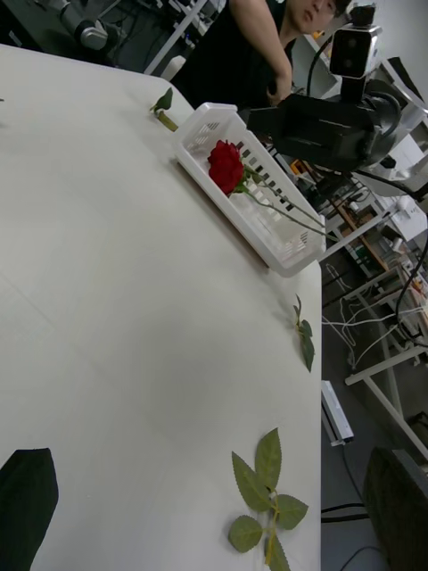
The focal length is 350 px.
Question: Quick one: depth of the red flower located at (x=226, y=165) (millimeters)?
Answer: The red flower located at (x=226, y=165) appears at a camera distance of 712 millimeters.

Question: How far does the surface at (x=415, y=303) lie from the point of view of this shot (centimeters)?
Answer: The distance from the camera to the surface at (x=415, y=303) is 303.8 centimeters.

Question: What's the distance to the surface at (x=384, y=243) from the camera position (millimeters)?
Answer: The depth of the surface at (x=384, y=243) is 3009 millimeters.

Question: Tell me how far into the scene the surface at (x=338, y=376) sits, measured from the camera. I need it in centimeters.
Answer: The camera is separated from the surface at (x=338, y=376) by 279.1 centimeters.

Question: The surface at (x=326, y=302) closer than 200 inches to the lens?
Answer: Yep.

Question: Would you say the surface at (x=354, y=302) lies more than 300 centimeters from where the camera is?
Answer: Yep.

